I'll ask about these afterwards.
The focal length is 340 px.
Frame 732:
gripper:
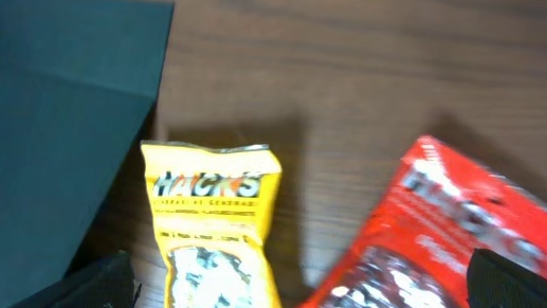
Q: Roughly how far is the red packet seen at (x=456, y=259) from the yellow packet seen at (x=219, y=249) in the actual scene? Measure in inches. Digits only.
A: 5.9
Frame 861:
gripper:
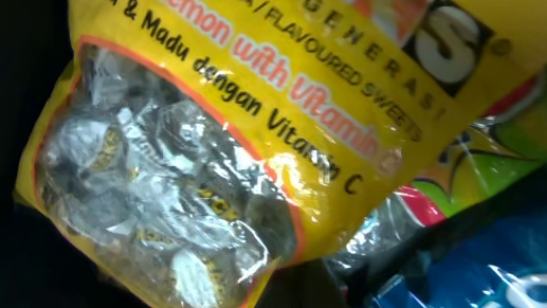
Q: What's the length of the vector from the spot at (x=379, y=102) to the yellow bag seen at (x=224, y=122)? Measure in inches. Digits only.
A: 1.3
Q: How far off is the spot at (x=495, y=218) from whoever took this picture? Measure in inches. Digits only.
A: 4.0
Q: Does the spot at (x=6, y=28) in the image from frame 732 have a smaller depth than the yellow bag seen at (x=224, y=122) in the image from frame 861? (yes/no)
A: no
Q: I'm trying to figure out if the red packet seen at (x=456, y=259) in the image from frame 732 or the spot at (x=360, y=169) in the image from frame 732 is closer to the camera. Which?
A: red packet seen at (x=456, y=259) in the image from frame 732
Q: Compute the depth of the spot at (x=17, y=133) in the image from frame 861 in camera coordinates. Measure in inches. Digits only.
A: 4.5
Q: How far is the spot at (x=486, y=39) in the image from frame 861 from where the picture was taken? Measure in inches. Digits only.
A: 2.8
